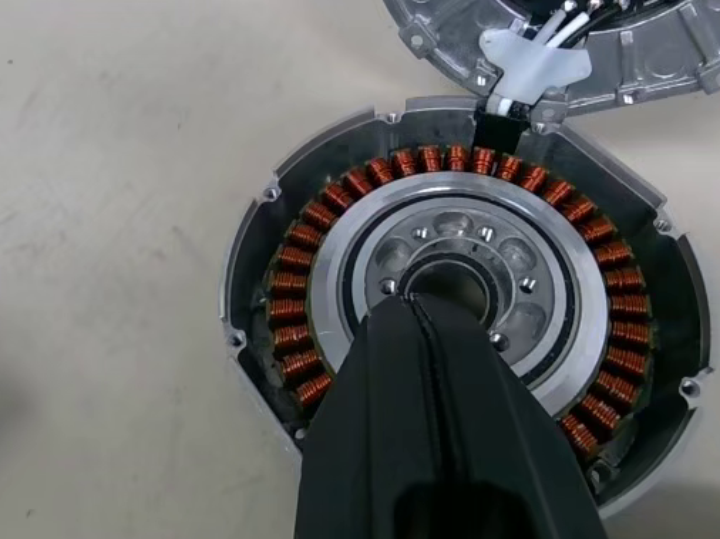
The distance separating the motor housing @ 320,262 and pixel 648,324 is roughly 6.8 centimetres.
The depth of the motor housing @ 320,262 is 12.1 centimetres.
From the viewpoint of this photo, pixel 419,195 is 12.9 centimetres away.
